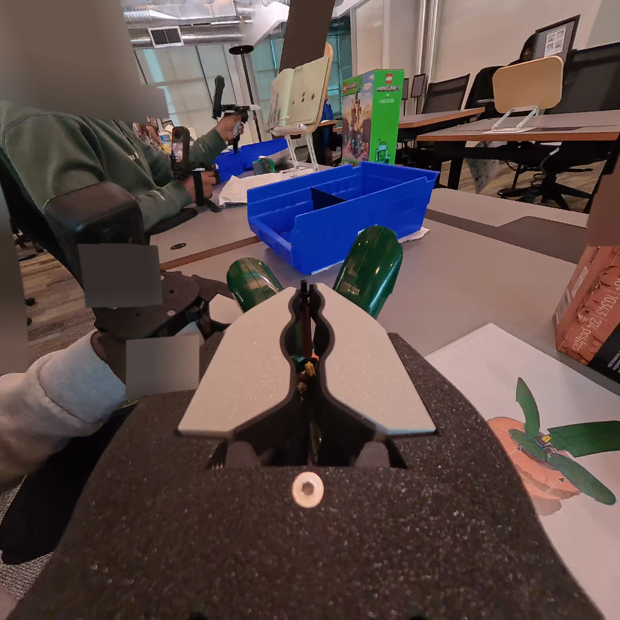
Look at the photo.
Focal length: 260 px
**Along the viewing direction, how far away is the blue bin at x=335, y=228?**
Around 0.397 metres.

**Tell me the distance from the viewpoint to the point at x=617, y=126.**
Around 1.166 metres.

**Between the point at x=288, y=428 and the blue bin at x=335, y=228, how far is it?**
Around 0.363 metres.

